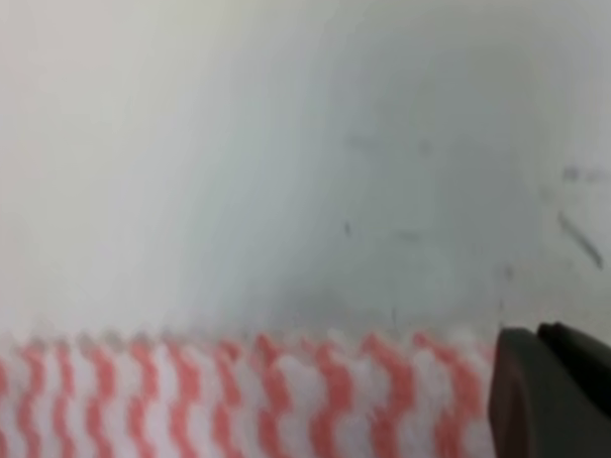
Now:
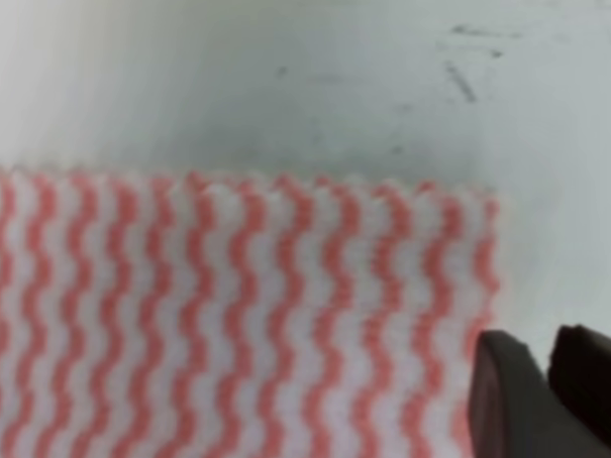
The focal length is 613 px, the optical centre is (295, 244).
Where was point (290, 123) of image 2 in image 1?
[368, 292]
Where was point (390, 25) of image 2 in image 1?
[484, 173]
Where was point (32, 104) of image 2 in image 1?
[101, 274]
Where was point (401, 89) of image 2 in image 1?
[504, 250]
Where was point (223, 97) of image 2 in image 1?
[291, 262]
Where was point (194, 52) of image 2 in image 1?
[259, 214]
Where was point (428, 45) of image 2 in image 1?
[536, 195]
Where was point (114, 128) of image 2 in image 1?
[179, 299]
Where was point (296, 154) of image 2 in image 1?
[377, 331]
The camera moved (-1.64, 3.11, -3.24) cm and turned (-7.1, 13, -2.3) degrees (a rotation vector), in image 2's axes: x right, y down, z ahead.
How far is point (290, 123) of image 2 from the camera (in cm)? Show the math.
Same point in image 1: (368, 292)
Lens distortion: small
Without the rotation = (368, 292) rotated by (7.1, -13, 2.3) degrees = (228, 216)
Parallax in y = 216 − 123 = 93 px
Pixels from centre = 216 − 244 = -28 px
Depth = (focal length × move down − pixels from centre × move ahead) ÷ parallax = (613 × 3.11 − (-28) × (-3.24)) ÷ 93 = (1906.43 − 90.72) ÷ 93 = 1815.71 ÷ 93 = 19.5 cm
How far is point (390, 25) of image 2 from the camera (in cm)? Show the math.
Same point in image 1: (484, 173)
Lens distortion: small
Without the rotation = (484, 173) rotated by (7.1, -13, 2.3) degrees = (346, 104)
Parallax in y = 104 − 25 = 79 px
Pixels from centre = 104 − 244 = -140 px
Depth = (focal length × move down − pixels from centre × move ahead) ÷ parallax = (613 × 3.11 − (-140) × (-3.24)) ÷ 79 = (1906.43 − 453.6) ÷ 79 = 1452.83 ÷ 79 = 18.4 cm
